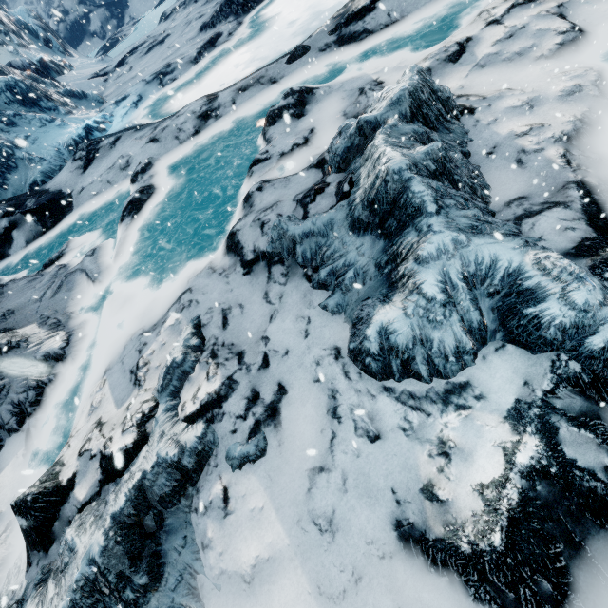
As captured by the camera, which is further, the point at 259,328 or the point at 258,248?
the point at 258,248

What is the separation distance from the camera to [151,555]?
3.20 m

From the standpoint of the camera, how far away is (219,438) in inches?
143

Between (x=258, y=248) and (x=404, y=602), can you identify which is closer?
(x=404, y=602)

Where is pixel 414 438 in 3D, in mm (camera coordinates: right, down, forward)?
(1028, 1249, 2824)

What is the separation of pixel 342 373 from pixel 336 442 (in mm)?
733

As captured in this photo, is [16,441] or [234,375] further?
[16,441]

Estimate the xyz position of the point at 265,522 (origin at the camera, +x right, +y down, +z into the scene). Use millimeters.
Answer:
(-393, 2226, 3104)

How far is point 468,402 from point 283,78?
10351mm

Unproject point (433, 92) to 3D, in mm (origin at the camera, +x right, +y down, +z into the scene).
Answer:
(1960, -3194, 4594)

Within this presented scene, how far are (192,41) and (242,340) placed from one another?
2148cm

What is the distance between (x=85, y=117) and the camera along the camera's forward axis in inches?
631

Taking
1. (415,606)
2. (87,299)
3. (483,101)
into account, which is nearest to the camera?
(415,606)

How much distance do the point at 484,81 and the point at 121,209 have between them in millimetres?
10069

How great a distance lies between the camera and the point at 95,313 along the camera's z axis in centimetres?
682

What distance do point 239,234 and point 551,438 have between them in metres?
4.95

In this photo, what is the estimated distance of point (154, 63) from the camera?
18688 mm

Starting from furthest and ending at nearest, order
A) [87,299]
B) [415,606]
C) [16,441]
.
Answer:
1. [87,299]
2. [16,441]
3. [415,606]

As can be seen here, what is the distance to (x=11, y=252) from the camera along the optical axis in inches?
425

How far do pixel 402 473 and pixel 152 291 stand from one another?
5745 mm

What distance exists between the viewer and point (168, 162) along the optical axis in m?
9.75

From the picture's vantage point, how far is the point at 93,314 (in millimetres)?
6805

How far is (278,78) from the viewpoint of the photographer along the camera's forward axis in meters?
9.33
